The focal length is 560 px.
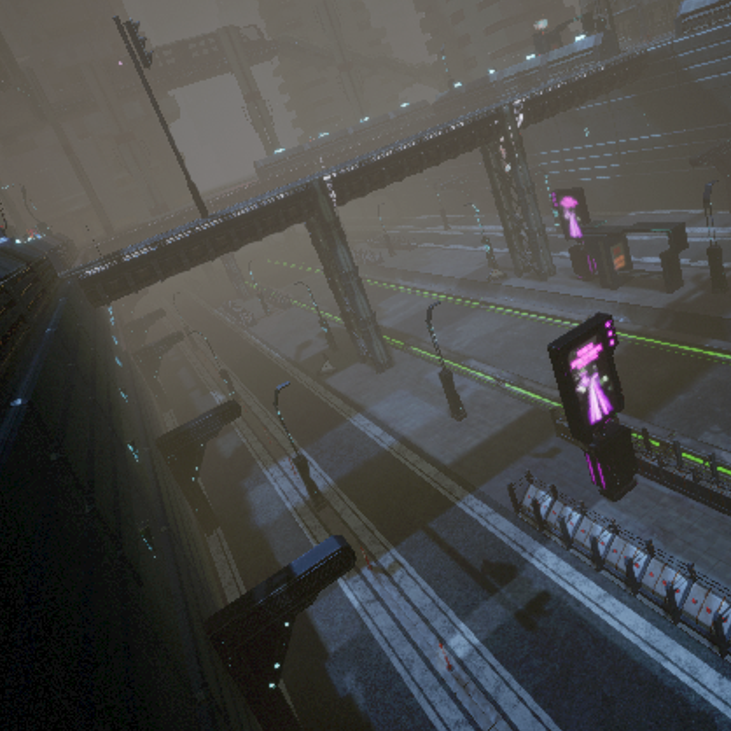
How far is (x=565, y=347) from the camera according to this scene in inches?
643

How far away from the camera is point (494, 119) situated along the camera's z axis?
32.7 m

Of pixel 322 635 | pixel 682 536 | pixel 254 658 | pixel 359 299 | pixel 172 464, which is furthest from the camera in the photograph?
pixel 359 299

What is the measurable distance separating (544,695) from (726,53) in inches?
1482

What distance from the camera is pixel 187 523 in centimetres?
2102

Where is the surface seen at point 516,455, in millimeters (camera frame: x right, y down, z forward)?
(6070, 3469, 22612)

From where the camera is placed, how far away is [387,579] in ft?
63.8

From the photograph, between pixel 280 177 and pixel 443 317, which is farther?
pixel 280 177

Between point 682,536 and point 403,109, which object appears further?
point 403,109

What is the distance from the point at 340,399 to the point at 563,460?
14689 mm

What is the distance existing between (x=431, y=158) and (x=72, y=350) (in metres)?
23.7

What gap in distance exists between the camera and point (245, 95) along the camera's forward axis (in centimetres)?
6848

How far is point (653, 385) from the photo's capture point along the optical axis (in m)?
25.2

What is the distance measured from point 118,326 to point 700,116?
45600mm

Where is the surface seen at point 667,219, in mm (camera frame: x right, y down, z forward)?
(22559, -11015, 40135)

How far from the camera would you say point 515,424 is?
24515 mm

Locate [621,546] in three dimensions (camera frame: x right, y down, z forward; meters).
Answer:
(7.33, 5.06, 16.32)

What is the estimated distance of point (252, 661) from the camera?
1358 cm

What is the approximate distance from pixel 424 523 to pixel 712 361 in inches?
608

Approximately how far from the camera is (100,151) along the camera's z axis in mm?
75410

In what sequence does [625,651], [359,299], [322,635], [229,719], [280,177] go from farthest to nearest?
1. [280,177]
2. [359,299]
3. [322,635]
4. [625,651]
5. [229,719]

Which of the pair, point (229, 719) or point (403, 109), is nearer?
point (229, 719)

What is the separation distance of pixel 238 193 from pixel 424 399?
41.5 meters
